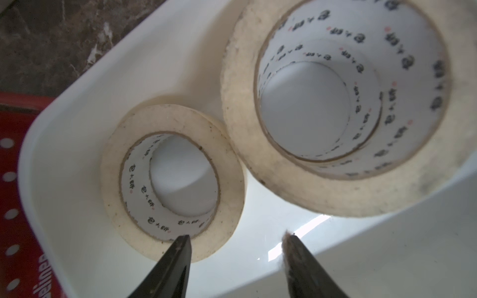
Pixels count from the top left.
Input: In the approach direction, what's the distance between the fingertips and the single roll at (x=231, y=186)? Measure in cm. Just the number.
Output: 3.3
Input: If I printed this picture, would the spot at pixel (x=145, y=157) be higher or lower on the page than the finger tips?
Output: Higher
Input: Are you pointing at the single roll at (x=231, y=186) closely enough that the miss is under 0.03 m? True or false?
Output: True
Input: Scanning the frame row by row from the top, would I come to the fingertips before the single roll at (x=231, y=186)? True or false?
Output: False
